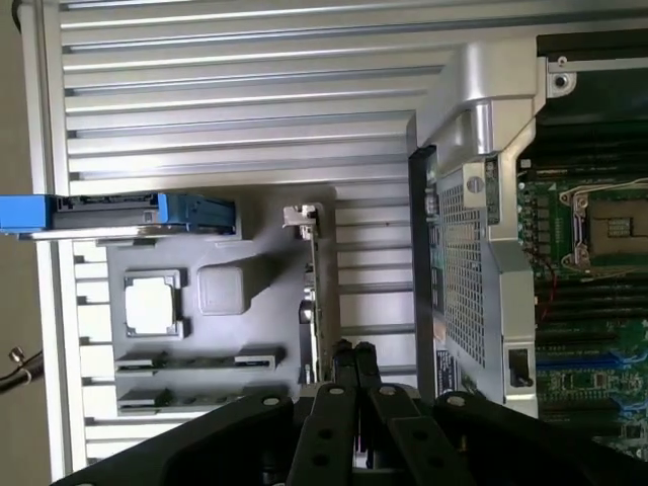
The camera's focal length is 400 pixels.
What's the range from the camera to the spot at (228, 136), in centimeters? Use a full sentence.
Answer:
From the viewpoint of this photo, the spot at (228, 136) is 37.4 cm away.
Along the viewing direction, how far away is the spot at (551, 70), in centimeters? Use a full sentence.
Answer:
The spot at (551, 70) sits 20.2 cm from the camera.
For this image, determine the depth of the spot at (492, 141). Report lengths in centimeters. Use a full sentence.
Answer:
The camera sees the spot at (492, 141) at a depth of 20.6 cm.
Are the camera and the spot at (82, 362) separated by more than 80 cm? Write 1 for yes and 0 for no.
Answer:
0
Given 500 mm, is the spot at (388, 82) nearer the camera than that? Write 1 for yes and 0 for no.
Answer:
1
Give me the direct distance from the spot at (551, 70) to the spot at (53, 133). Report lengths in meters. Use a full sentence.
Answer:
The segment joining the spot at (551, 70) and the spot at (53, 133) has a length of 0.417 m.
